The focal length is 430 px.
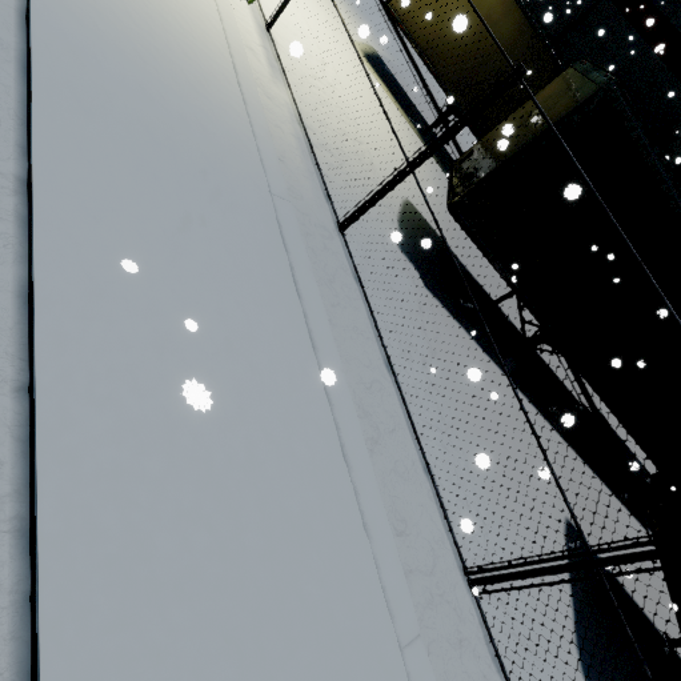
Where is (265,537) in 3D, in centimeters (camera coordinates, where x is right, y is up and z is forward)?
(-55, -146, 317)

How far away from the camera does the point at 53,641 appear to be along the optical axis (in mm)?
2115

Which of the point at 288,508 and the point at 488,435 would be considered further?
the point at 488,435

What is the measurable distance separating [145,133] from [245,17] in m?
5.32

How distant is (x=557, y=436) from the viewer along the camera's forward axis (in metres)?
9.84

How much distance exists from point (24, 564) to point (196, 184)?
3576 mm

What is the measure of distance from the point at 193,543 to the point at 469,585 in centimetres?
346

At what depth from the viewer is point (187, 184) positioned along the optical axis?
14.3 ft

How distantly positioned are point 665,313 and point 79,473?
891cm

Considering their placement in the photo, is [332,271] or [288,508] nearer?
[288,508]

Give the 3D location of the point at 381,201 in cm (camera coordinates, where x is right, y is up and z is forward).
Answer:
(83, 275, 845)

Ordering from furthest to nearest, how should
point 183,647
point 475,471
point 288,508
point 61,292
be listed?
point 475,471 > point 288,508 > point 61,292 > point 183,647

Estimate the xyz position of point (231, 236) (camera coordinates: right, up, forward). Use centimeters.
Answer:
(-114, 109, 449)

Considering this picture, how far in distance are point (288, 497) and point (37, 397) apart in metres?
1.90

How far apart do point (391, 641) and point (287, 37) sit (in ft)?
34.6

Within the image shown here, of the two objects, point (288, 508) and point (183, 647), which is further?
point (288, 508)

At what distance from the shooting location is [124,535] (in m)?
2.54

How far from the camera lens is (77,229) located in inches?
129

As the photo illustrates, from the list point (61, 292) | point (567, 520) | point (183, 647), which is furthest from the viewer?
point (567, 520)

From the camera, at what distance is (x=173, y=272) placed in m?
3.74

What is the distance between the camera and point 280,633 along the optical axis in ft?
9.58

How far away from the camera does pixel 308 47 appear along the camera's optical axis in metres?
9.72

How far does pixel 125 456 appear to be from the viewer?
276 cm
